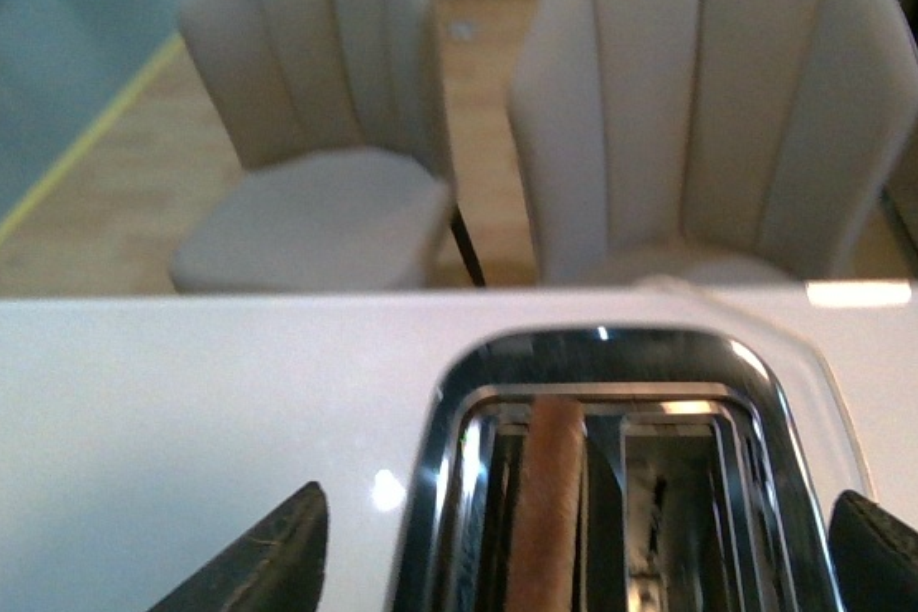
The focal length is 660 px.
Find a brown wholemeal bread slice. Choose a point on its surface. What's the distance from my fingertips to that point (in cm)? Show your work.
Where the fingertips would meet: pixel (576, 511), depth ≈ 10.0 cm
Brown wholemeal bread slice: pixel (546, 556), depth ≈ 19.8 cm
Forward = object depth - fingertip depth = 19.8 - 10.0 = 9.8 cm
Right of the fingertips ≈ -0.1 cm
Down from the fingertips ≈ 3.6 cm
Distance = sqrt(forward^2 + right^2 + down^2) = sqrt(9.8^2 + (-0.1)^2 + 3.6^2) = 10.4 cm
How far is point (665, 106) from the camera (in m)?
0.899
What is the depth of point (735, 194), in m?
0.965
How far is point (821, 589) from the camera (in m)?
0.216
